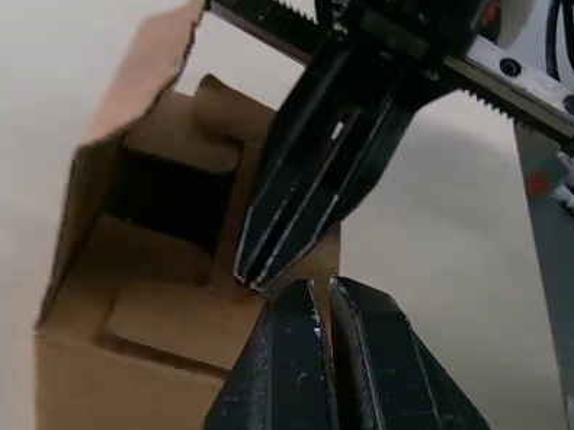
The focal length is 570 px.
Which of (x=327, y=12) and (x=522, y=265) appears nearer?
(x=327, y=12)

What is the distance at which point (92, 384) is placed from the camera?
126 millimetres

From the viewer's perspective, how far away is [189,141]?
0.17 m

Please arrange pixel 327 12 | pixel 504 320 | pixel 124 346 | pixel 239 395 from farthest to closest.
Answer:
pixel 504 320, pixel 327 12, pixel 124 346, pixel 239 395

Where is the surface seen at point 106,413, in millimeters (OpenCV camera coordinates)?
(-43, 47, 133)

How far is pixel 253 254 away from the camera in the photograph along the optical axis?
133mm

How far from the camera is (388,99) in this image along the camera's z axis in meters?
0.15

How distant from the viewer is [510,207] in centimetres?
32.2

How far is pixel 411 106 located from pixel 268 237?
0.06 metres

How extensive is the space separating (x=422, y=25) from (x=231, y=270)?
7.6cm

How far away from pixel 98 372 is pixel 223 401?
0.07 m

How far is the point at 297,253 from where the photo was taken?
133mm

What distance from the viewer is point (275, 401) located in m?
0.06

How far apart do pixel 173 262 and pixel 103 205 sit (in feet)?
0.08

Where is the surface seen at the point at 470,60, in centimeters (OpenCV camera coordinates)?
(4.5, -3.8, 14.4)

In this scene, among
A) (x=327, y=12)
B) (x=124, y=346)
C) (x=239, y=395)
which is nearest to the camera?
(x=239, y=395)

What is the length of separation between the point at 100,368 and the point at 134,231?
35mm

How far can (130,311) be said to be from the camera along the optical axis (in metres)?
0.12

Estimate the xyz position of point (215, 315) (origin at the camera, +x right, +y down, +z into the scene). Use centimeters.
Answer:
(-1.6, 2.3, 12.8)

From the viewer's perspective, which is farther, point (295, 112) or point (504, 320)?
point (504, 320)

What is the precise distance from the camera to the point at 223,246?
0.463ft

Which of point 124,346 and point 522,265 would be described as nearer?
point 124,346
